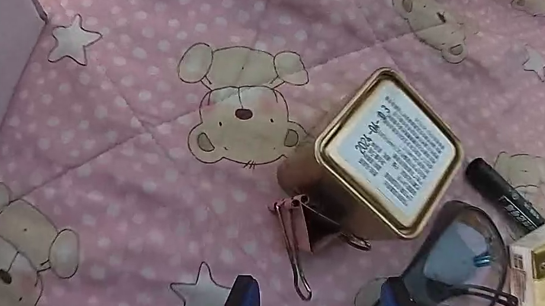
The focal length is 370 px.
The gold tin seen at (382, 166) is at a depth of 117 mm.
The gold tin seen at (382, 166) is roughly 52 mm across.
In camera coordinates, the black marker has a depth of 183 mm.
